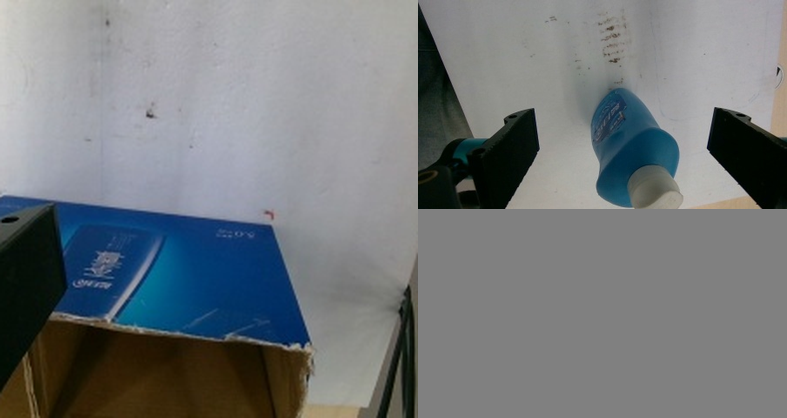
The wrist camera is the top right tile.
Input: depth from camera for the blue bottle near (627, 144)
Give it in centimeters.
Output: 14.6
Input: Tell me how far into the scene point (688, 9) sits, measured from the camera. Give it in centimeters.
Output: 27.2
Input: Would you say point (639, 137) is behind point (551, 172), depth-wise, from the camera's view? True or false?
Output: false
Input: Say whether point (728, 33) sits closer to the lens than point (652, 152) does. True or false?
Output: false
